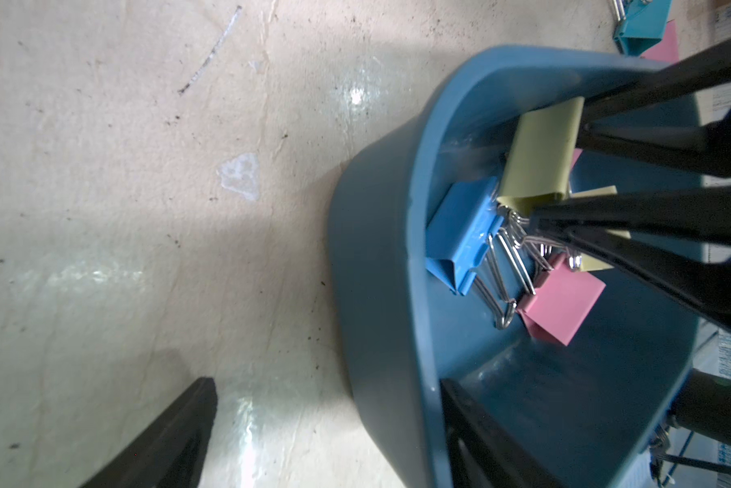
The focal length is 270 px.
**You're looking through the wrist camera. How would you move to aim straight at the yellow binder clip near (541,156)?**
Adjust 8.9 cm to the right and 6.5 cm up.

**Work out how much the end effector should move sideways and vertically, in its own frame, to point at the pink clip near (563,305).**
The sideways and vertical offset from the gripper's axis to the pink clip near (563,305) is 14.4 cm to the right and 2.4 cm down.

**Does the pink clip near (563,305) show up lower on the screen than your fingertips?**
No.

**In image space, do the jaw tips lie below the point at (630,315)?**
Yes.

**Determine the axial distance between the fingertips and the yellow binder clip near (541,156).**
Around 5.8 cm forward.

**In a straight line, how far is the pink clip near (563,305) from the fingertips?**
Around 16.3 cm to the pink clip near (563,305).

